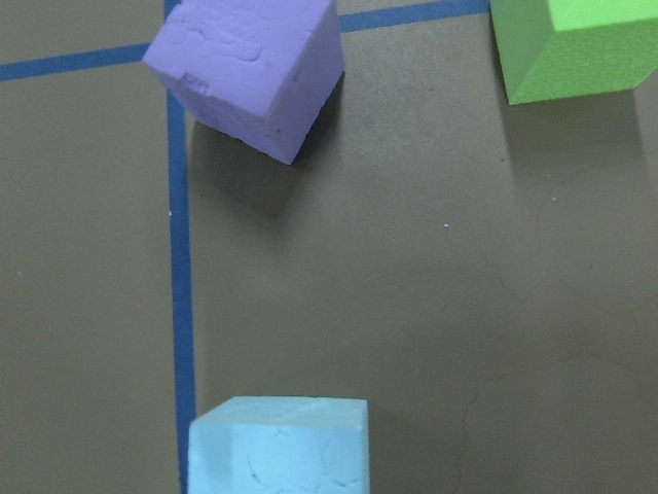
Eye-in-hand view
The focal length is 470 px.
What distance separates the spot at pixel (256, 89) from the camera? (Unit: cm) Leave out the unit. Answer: 18.5
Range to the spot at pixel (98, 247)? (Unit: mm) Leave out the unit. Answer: 243
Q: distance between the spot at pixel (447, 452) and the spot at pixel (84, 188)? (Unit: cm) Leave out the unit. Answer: 22.1
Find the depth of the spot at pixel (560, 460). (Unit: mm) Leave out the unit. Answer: 207
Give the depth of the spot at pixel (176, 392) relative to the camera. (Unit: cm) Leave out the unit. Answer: 22.7
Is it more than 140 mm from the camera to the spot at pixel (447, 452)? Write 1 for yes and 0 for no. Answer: 1
